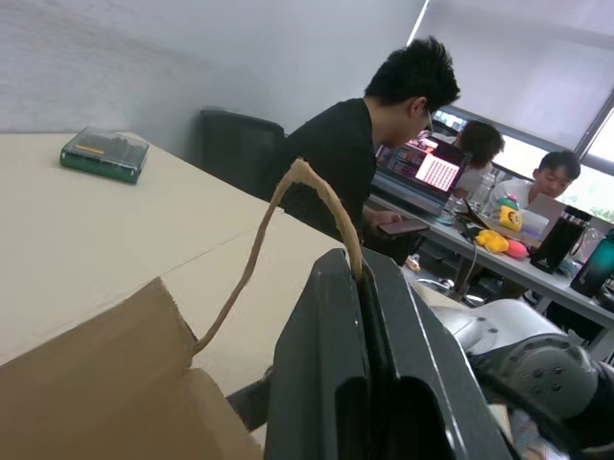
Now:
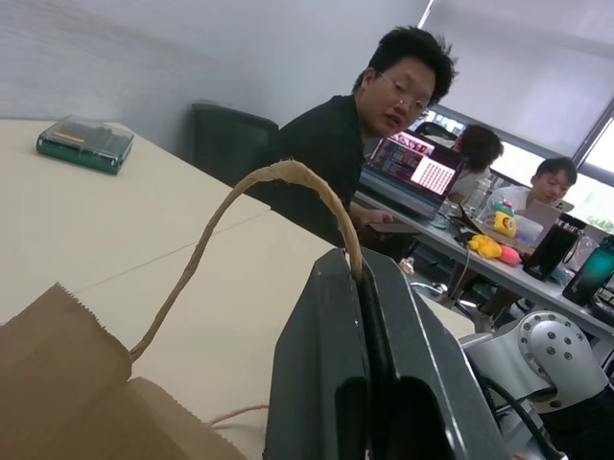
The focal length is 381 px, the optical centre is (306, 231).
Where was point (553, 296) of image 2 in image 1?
[560, 288]
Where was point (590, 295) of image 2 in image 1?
[598, 286]
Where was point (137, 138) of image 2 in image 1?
[151, 147]
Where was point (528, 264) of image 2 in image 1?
[535, 258]
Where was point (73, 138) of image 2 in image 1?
[93, 150]
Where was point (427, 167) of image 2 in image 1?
[431, 164]
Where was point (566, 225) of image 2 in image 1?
[572, 218]
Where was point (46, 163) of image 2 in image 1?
[70, 175]
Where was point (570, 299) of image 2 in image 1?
[578, 291]
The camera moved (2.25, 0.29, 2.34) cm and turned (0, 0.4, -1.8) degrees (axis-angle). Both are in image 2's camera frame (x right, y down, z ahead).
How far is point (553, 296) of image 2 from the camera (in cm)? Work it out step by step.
Match in image 1: (560, 288)
Lens distortion: small
Without the rotation = (560, 288) rotated by (0, -0.4, 1.8) degrees = (554, 296)
Parallax in x = 554 - 553 = 1 px, too small to triangulate
Estimated depth ≈ 115.7 cm
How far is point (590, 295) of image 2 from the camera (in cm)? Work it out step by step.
Match in image 1: (598, 286)
Lens distortion: small
Without the rotation = (598, 286) rotated by (0, -0.4, 1.8) degrees = (592, 295)
Parallax in x = 592 - 590 = 2 px, too small to triangulate
Estimated depth ≈ 116.4 cm
